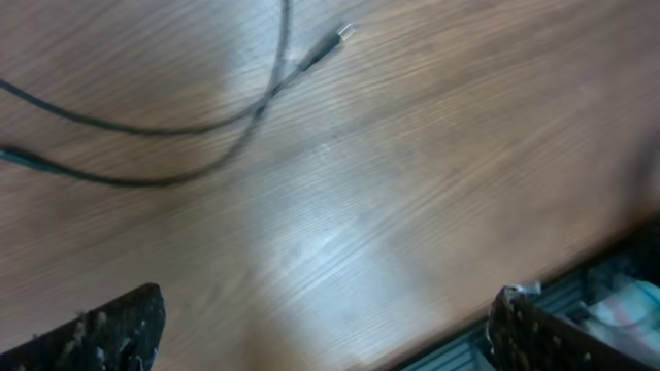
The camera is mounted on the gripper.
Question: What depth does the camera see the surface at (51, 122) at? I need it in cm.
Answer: I'd say 22.8 cm.

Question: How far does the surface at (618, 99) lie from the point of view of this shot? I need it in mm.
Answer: The camera is 373 mm from the surface at (618, 99).

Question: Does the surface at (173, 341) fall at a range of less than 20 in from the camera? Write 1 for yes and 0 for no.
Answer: 1

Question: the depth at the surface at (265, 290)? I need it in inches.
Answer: Approximately 12.7 in.

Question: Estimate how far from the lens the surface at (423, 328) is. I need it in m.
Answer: 0.405 m, roughly.

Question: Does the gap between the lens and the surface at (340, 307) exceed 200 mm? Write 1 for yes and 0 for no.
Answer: 1

